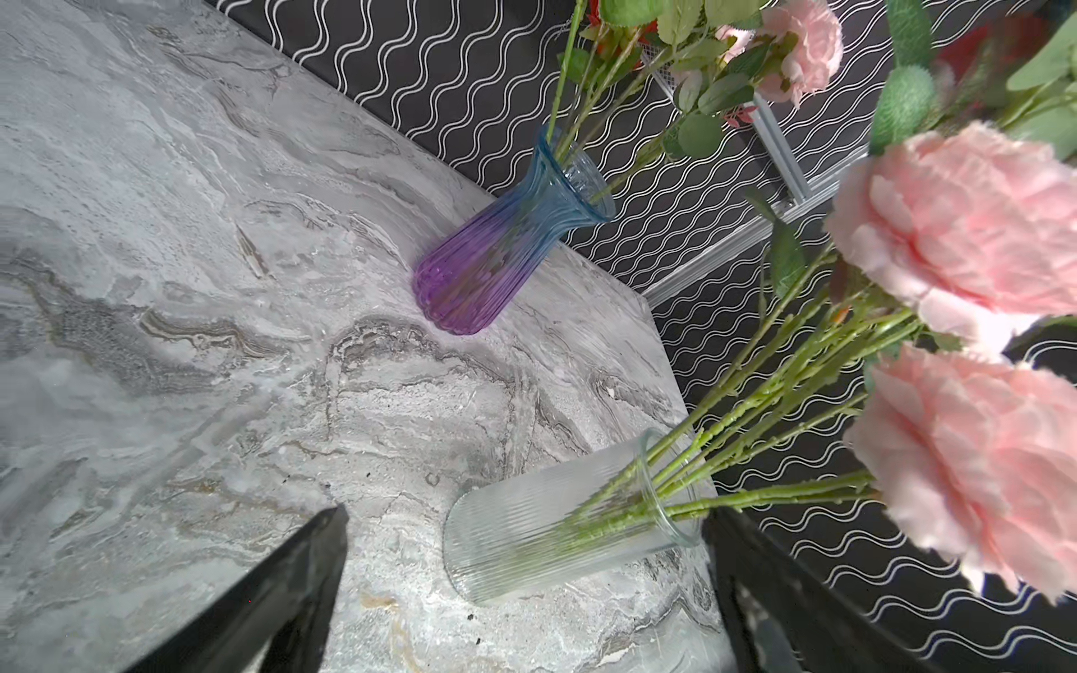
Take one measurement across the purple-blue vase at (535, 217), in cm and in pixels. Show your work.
Physical span ≈ 22.9 cm
Opposite edges: (437, 326), (590, 158)
Span in the image = √((590 - 437)² + (326 - 158)²) = 227 px
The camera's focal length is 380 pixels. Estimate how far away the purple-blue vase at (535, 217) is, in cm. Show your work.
Depth = focal length × physical span / span in the image = 380 × 22.9 / 227 = 38.3 cm
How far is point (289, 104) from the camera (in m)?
0.435
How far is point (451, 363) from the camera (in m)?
0.423
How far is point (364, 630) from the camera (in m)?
0.257
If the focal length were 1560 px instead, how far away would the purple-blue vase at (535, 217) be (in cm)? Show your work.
Depth = focal length × physical span / span in the image = 1560 × 22.9 / 227 = 157.4 cm
